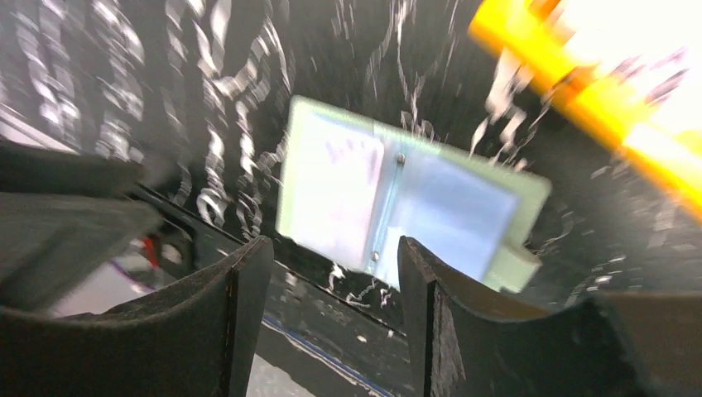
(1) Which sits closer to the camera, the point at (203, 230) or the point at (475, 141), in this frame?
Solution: the point at (475, 141)
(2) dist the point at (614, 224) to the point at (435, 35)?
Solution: about 13.0 cm
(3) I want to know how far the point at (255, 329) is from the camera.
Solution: about 12.1 cm
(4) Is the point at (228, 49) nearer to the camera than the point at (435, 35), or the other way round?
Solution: the point at (435, 35)
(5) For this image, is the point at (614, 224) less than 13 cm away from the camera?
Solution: no
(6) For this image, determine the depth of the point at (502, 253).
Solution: about 19.0 cm
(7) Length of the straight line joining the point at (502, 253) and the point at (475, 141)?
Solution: about 6.2 cm
